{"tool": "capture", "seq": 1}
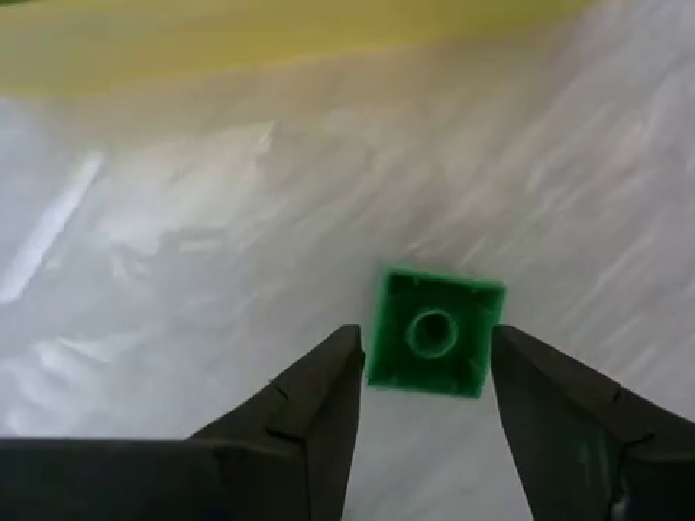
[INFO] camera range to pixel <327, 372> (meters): 0.078
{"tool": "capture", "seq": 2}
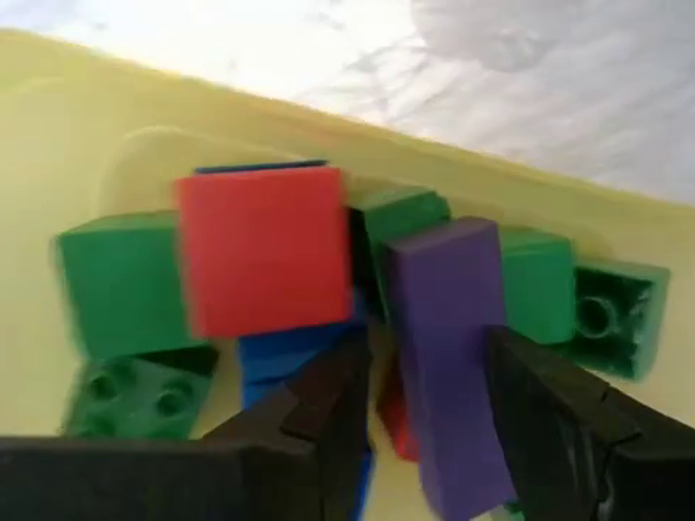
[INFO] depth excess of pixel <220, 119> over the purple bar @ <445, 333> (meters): 0.027
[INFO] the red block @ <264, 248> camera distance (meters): 0.095
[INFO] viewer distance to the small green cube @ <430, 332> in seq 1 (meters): 0.128
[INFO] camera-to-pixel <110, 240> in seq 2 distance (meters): 0.108
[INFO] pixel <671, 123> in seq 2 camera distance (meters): 0.157
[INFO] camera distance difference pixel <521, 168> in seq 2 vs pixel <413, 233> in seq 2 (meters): 0.036
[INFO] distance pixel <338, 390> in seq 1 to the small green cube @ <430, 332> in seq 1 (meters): 0.058
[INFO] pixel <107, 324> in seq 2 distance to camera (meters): 0.112
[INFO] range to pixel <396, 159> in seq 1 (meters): 0.137
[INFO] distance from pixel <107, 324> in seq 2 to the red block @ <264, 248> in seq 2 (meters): 0.047
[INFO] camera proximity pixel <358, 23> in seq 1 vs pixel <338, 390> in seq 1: pixel <338, 390> in seq 1
